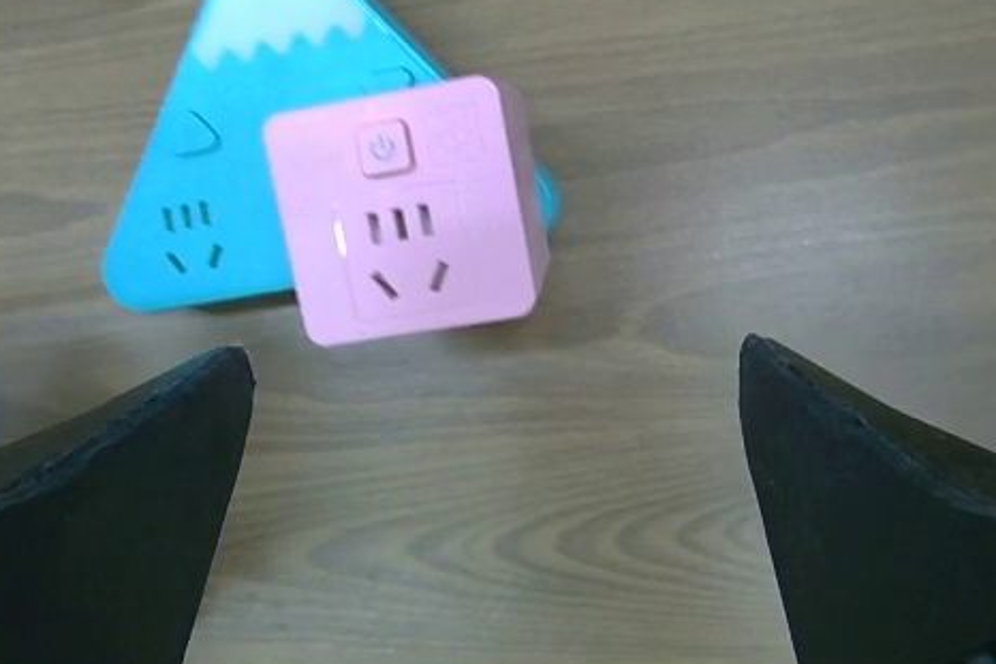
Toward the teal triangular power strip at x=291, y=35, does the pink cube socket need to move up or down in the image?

up

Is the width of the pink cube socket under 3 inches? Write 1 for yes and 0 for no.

1

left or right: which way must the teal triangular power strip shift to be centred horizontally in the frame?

right

